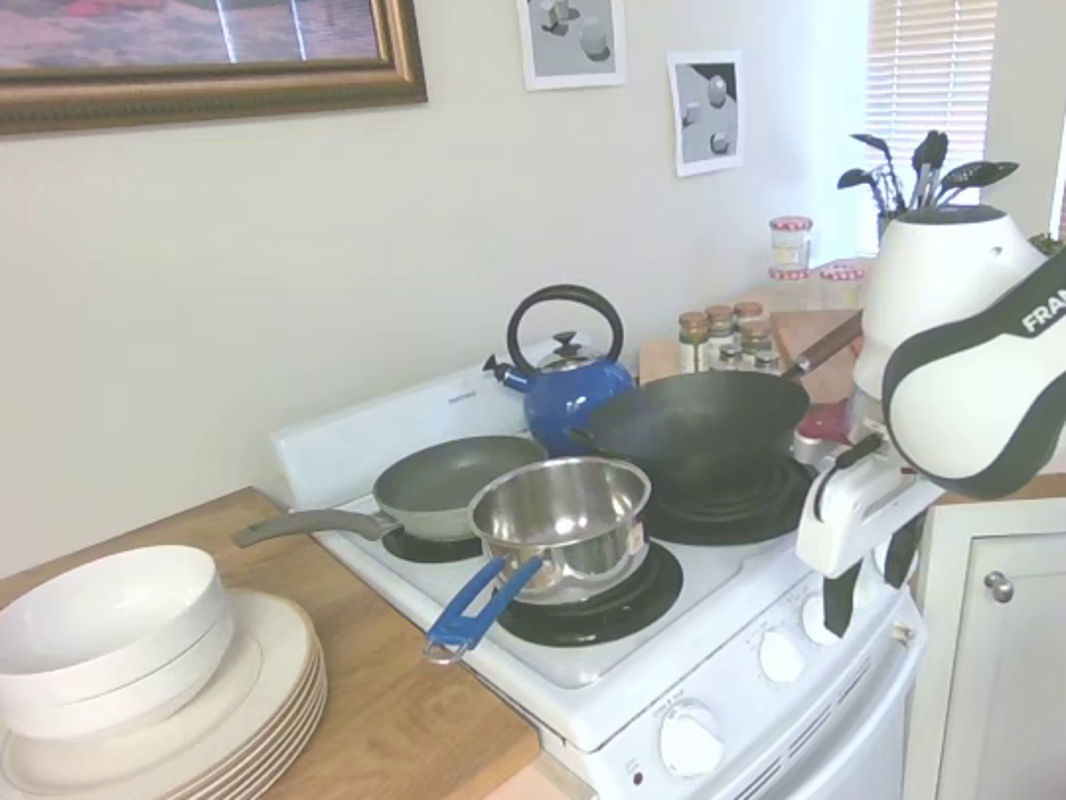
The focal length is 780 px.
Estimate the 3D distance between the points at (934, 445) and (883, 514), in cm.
17.8
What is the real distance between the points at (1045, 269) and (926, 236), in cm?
12.9
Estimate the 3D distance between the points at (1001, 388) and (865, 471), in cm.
17.6
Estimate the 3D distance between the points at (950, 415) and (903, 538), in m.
0.292
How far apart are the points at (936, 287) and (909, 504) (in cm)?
19.3
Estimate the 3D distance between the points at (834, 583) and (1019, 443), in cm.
27.0
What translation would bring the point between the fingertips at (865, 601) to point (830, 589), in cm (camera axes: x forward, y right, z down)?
-4.1, -4.1, -2.0
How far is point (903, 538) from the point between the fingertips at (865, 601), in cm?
6.5
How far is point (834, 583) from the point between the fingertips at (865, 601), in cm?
6.9
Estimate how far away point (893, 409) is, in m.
0.439
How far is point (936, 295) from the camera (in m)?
0.497
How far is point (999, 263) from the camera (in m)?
0.479
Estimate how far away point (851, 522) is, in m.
0.551
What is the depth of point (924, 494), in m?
0.623
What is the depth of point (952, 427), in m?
0.408
